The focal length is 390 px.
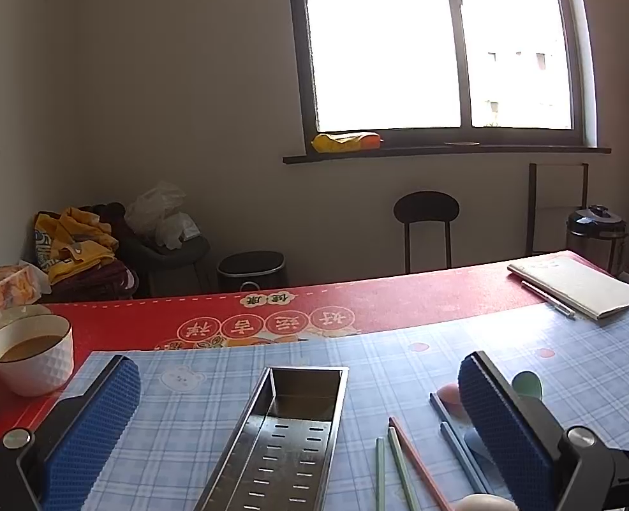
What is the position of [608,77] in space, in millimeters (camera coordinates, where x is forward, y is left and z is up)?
(1369, -1449, 844)

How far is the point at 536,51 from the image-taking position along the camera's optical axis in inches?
58.41

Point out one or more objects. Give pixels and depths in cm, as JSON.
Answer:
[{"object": "perforated steel tray", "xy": [264, 476], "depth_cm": 32.6}, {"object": "red cloth", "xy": [427, 295], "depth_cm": 67.9}, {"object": "pink chopstick", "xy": [443, 502], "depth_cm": 27.4}]

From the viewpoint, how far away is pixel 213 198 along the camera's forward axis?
4.570 feet

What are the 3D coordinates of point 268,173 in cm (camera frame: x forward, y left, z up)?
(139.0, 16.6, 29.6)

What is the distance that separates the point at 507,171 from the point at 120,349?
4.996 feet

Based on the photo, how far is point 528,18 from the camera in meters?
1.431

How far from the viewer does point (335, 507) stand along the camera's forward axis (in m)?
0.287

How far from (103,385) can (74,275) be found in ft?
2.972

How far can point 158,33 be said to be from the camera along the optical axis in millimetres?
1209

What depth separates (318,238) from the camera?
57.81 inches

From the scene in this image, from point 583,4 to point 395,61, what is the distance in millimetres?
1072

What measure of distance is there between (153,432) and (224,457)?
13.2cm

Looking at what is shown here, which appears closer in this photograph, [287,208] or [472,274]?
[472,274]

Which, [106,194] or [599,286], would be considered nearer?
[599,286]

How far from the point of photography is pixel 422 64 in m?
1.458

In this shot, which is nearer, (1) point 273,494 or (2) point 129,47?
(1) point 273,494

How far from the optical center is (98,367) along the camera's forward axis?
507 mm
